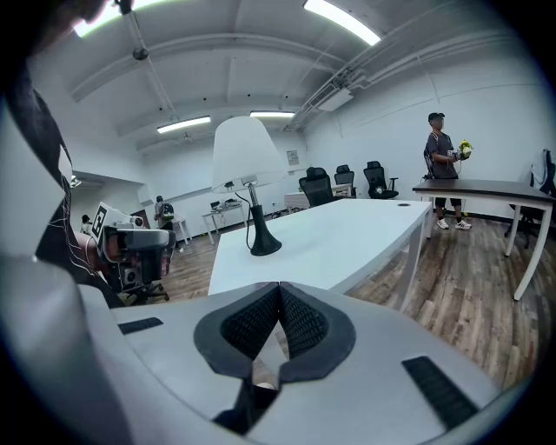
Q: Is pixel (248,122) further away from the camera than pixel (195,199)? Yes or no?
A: no
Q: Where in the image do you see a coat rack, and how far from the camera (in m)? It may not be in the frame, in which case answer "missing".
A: missing
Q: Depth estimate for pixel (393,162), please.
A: ~2.26 metres
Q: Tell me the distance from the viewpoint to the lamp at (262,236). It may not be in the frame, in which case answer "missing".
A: ~0.38 metres
